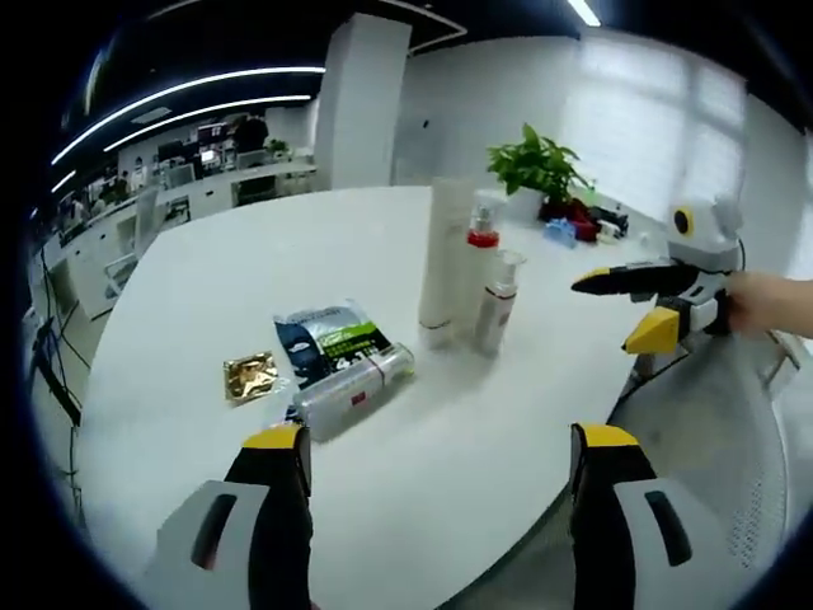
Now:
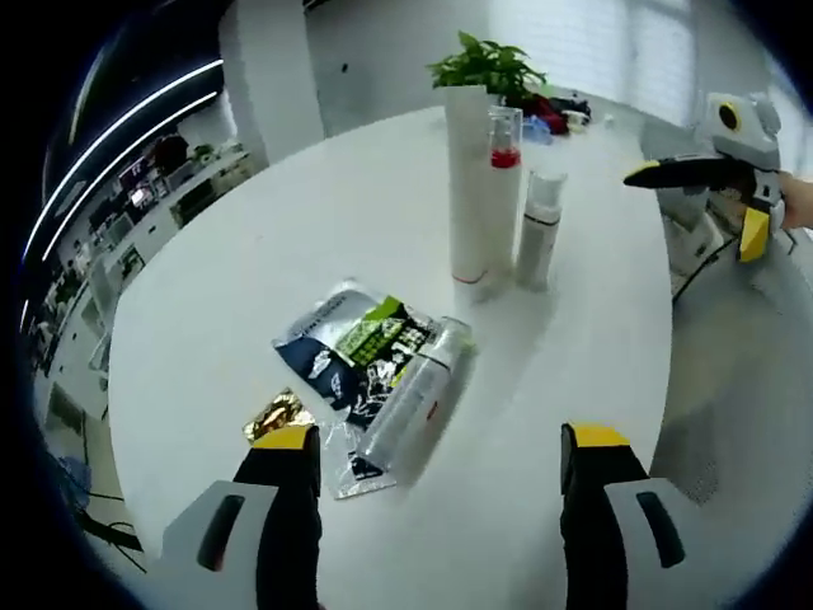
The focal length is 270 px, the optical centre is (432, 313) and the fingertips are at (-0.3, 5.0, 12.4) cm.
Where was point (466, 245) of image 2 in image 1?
[431, 299]
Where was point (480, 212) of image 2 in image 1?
[448, 275]
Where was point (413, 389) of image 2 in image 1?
[352, 379]
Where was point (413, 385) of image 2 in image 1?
[354, 378]
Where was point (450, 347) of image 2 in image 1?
[393, 363]
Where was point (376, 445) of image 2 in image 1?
[309, 404]
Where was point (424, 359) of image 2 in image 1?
[370, 363]
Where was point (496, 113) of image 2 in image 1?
[486, 203]
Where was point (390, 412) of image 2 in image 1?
[329, 388]
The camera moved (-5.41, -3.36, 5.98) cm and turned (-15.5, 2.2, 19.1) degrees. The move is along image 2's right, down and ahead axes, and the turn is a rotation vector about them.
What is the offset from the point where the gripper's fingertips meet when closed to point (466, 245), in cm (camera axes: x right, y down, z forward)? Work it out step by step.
Same point in image 1: (431, 299)
Lens distortion: small
Without the rotation = (431, 299) rotated by (15.5, -2.2, -19.1) degrees = (403, 227)
Shift in x = 403 − 466 = -63 px
Pixels from centre = 403 − 432 = -29 px
Depth = (focal length × move right − pixels from centre × move ahead) ÷ shift = (270 × (-5.41) − (-29) × 5.98) ÷ (-63) = (-1460.7 − (-173.42)) ÷ (-63) = -1287.28 ÷ (-63) = 20.4 cm
Right of the camera = (x − centre x) × depth ÷ focal length = (466 − 432) × 20.4 ÷ 270 = 2.6 cm
Down from the camera = (y − centre y) × depth ÷ focal length = (245 − 313) × 20.4 ÷ 270 = -5.1 cm
Offset = (right, down, depth) − fingertips = (2.6, -5.1, 20.4) − (-0.3, 5.0, 12.4) = (2.9, -10.1, 8.0) cm
Between the fingers? no
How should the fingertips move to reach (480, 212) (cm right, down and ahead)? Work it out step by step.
Same point in image 1: (448, 275)
Lens distortion: small
Without the rotation = (448, 275) rotated by (15.5, -2.2, -19.1) degrees = (411, 195)
Shift in x = 411 − 480 = -69 px
Pixels from centre = 411 − 432 = -21 px
Depth = (focal length × move right − pixels from centre × move ahead) ÷ shift = (270 × (-5.41) − (-21) × 5.98) ÷ (-69) = (-1460.7 − (-125.58)) ÷ (-69) = -1335.12 ÷ (-69) = 19.3 cm
Right of the camera ≈ 3.6 cm
Down from the camera ≈ -7.6 cm
Offset = (right, down, depth) − fingertips = (3.6, -7.6, 19.3) − (-0.3, 5.0, 12.4) = (3.9, -12.6, 6.9) cm
Between the fingers? no
